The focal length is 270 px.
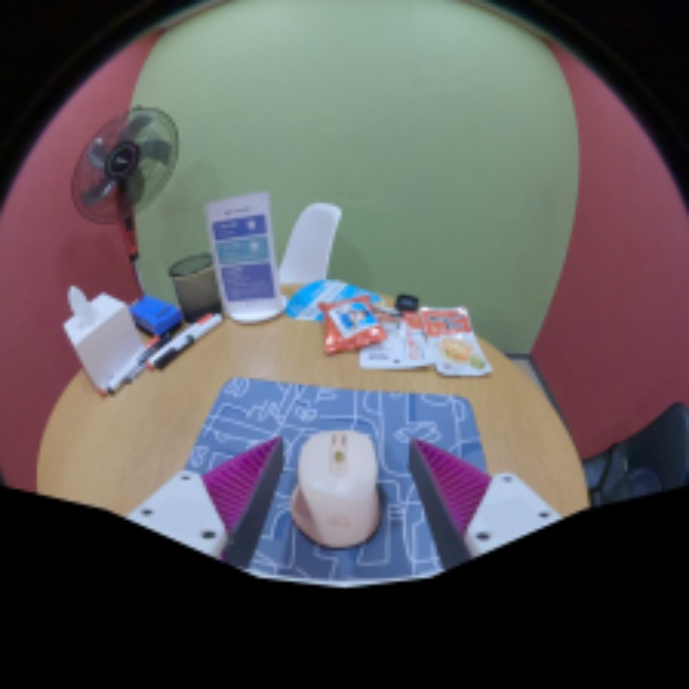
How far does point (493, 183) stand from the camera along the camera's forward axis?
88.6 cm

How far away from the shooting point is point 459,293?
49.03 inches

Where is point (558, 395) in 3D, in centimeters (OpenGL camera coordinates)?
(117.6, -28.5, -110.8)

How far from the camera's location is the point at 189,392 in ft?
0.981

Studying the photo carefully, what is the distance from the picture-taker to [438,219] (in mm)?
1033

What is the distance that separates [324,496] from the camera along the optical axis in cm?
17.1

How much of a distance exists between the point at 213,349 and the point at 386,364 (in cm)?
25.0

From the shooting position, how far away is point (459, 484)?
0.327 ft

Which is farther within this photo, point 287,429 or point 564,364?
point 564,364

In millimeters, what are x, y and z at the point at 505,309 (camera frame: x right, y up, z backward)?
(878, 188, -1273)

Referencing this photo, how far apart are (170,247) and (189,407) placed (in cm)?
125.3

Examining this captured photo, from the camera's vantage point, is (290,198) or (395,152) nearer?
(395,152)

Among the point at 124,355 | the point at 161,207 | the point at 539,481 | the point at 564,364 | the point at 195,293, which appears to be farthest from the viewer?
the point at 564,364

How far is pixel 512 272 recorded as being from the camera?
1.140m

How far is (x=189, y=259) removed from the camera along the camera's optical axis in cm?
40.5

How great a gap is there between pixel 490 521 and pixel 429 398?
0.243m

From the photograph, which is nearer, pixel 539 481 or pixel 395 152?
pixel 539 481

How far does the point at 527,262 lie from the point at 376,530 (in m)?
1.405

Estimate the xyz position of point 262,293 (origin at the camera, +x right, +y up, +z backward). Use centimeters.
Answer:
(-13.0, 7.9, -40.9)

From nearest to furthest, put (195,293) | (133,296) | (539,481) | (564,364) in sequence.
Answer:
(539,481) < (195,293) < (564,364) < (133,296)

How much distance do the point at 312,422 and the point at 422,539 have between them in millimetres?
163

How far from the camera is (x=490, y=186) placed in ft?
2.951

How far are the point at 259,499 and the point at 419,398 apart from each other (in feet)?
0.781
